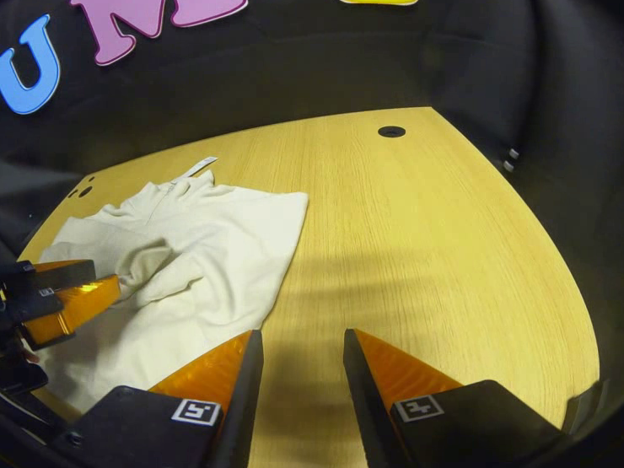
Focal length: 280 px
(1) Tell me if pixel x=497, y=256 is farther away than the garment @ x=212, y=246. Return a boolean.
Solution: false
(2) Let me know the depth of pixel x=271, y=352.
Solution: Around 22.2 cm.
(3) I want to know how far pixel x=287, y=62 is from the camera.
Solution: Close to 46.0 cm.
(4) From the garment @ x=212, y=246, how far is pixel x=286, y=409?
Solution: The distance is about 22.0 cm.
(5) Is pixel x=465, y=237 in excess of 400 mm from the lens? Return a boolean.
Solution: false
